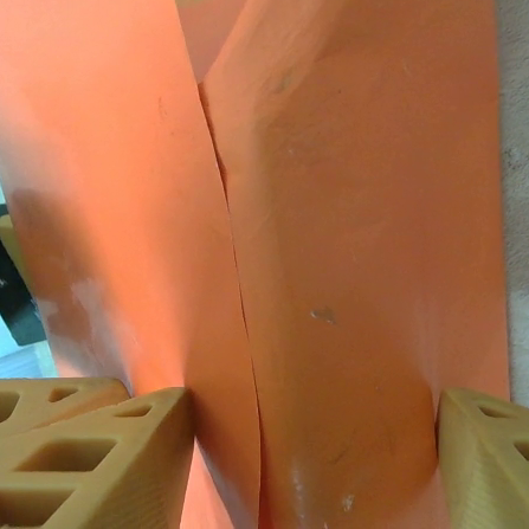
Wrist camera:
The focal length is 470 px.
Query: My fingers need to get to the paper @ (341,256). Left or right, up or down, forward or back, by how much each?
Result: right by 0.004 metres; up by 0.036 metres; back by 0.001 metres
